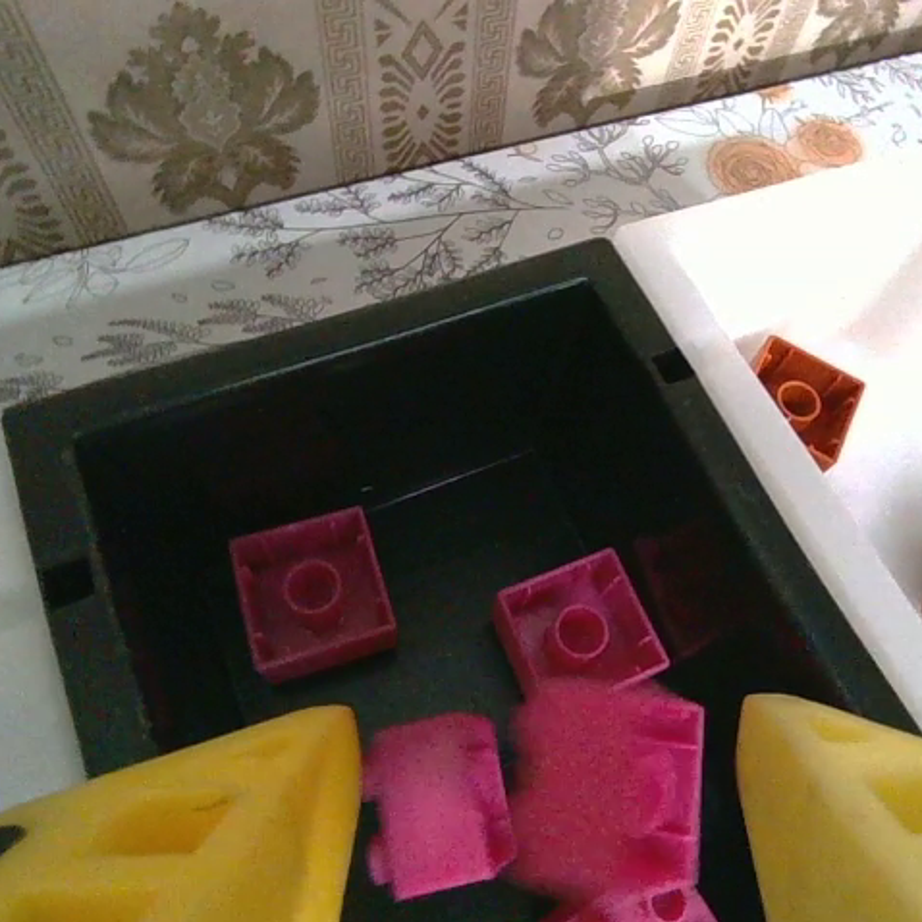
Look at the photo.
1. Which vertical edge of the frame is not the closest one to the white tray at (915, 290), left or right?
Left.
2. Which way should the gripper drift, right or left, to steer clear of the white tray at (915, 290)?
Left.
